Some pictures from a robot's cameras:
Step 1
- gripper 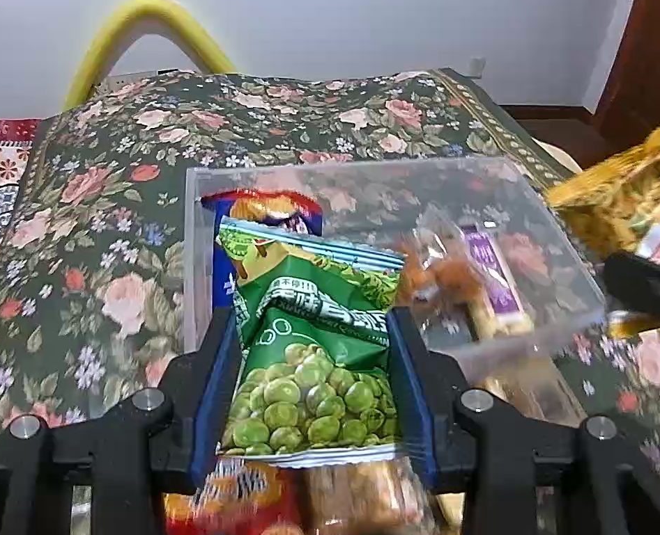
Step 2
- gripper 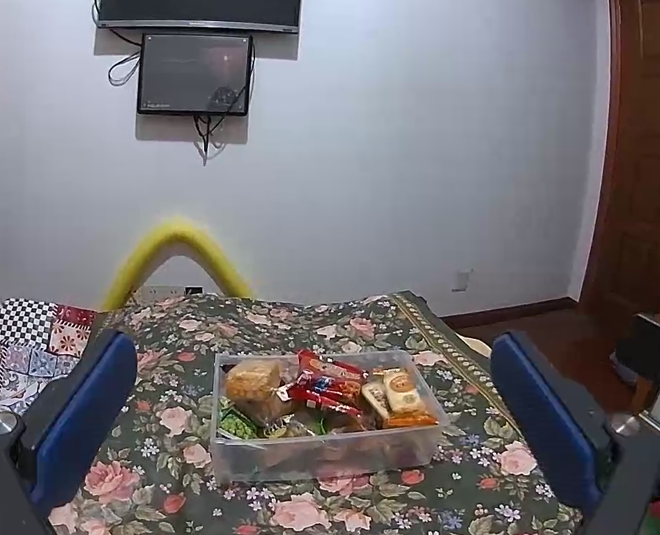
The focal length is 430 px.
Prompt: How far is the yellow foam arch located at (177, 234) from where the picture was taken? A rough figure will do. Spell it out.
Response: One hundred fifty-two centimetres

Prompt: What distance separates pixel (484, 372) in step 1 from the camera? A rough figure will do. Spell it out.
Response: Twenty-four centimetres

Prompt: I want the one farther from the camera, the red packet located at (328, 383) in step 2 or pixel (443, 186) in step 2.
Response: Pixel (443, 186) in step 2

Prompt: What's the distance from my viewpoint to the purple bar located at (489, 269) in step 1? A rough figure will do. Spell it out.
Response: Thirty-one centimetres

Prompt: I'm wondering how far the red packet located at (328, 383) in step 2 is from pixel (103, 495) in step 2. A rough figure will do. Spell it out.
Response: Twenty-eight centimetres

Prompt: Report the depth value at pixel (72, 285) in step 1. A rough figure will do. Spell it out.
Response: Twenty-eight centimetres

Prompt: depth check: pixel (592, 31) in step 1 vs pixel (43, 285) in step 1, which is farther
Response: Pixel (592, 31) in step 1

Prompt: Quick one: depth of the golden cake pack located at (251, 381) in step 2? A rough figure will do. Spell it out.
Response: Forty-four centimetres

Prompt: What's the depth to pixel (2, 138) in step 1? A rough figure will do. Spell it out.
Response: Sixty centimetres

